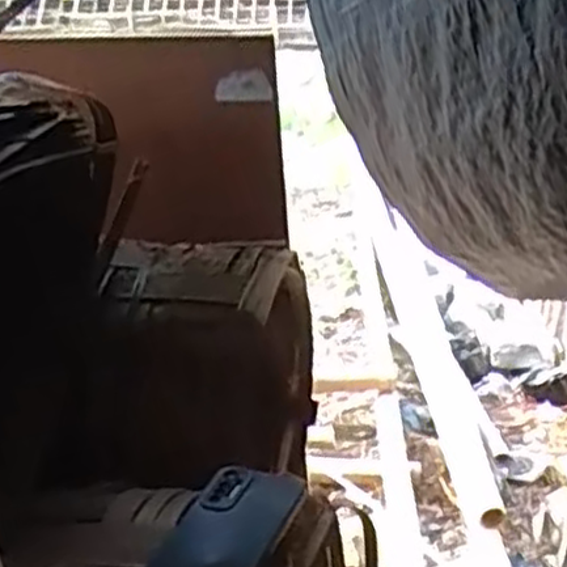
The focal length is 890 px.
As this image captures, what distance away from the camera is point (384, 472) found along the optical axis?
2.447 metres

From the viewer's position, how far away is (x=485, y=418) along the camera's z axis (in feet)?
8.846

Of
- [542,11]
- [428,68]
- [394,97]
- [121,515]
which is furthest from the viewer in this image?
[394,97]

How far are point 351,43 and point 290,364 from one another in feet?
1.707

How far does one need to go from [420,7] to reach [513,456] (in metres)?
1.700

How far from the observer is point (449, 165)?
127.0 cm

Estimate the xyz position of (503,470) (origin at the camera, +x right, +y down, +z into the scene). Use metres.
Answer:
(0.622, 0.528, 2.473)

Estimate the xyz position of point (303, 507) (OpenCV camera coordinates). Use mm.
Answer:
(16, 178, 696)

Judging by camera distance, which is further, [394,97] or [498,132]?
[394,97]

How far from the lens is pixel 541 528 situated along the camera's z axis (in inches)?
90.18

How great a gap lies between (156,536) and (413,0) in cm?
79.3

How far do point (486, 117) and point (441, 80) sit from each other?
0.370 feet

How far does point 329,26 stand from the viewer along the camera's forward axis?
153.4 centimetres

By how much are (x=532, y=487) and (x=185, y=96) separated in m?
1.691

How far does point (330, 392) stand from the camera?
290.1 centimetres

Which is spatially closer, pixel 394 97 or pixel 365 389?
pixel 394 97

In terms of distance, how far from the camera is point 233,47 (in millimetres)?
1155

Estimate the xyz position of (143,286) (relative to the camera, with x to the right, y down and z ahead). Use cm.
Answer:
(-15.0, 0.4, 95.9)

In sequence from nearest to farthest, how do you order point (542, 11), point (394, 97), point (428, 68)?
point (542, 11) → point (428, 68) → point (394, 97)

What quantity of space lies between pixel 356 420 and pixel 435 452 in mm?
295

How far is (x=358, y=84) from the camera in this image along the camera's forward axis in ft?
4.848

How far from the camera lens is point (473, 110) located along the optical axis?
114.8 cm
